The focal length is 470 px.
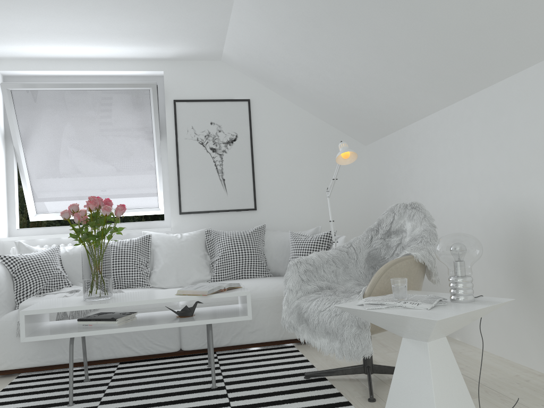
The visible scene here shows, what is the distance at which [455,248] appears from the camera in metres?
1.83

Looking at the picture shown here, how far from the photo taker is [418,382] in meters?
1.84

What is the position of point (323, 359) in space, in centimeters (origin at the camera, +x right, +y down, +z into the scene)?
(33, 100, 301)

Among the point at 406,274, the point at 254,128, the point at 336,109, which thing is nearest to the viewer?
the point at 406,274

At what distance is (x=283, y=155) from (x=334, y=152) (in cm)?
52

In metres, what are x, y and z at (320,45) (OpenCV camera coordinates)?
(0.34, -1.12, 3.35)

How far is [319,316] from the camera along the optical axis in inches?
94.3

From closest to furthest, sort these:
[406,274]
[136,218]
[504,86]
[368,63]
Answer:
[406,274]
[504,86]
[368,63]
[136,218]

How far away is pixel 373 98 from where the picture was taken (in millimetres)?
3693

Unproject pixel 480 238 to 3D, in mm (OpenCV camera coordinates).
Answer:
(1319, 220, 2980)

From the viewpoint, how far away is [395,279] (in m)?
1.97

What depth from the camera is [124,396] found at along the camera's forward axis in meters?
2.55

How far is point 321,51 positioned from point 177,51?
148cm

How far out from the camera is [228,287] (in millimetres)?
2740

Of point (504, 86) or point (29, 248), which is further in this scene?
point (29, 248)

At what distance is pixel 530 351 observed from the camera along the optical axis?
8.50 feet

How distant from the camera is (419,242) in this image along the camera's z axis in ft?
8.32

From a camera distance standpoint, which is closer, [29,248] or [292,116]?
[29,248]

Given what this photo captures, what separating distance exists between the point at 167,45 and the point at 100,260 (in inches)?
86.0

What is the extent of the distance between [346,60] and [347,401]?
2.26 m

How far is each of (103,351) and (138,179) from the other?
1.96 meters

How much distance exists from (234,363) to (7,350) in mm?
1460

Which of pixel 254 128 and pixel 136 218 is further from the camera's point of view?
pixel 136 218
